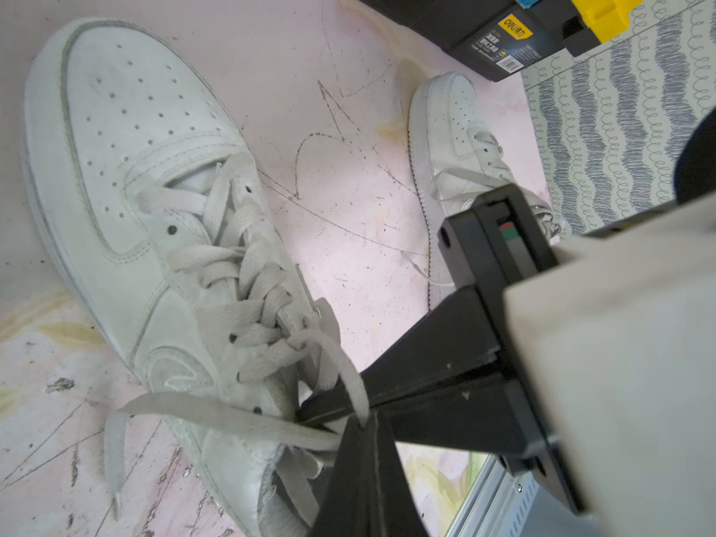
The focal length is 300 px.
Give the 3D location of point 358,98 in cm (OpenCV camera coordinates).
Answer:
(0.0, -15.2, 28.4)

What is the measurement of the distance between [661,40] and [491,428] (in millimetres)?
658

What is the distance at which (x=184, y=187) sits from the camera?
13.4 cm

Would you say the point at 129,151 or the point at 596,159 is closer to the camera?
the point at 129,151

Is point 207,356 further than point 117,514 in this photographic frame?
No

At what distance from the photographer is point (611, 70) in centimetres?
48.8

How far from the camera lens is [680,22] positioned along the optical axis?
1.365 feet

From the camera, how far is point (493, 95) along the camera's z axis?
0.447 metres

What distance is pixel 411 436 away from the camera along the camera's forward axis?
0.098 metres

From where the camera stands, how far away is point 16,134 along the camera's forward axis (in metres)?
0.149

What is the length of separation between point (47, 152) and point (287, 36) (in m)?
0.186

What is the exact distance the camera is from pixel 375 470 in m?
0.072

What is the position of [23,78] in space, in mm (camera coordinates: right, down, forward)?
(-165, -88, 151)

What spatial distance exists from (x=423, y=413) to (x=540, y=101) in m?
0.687

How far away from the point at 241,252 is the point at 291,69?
0.597ft

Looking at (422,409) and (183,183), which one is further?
(183,183)

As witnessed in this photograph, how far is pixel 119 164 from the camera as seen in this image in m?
0.129
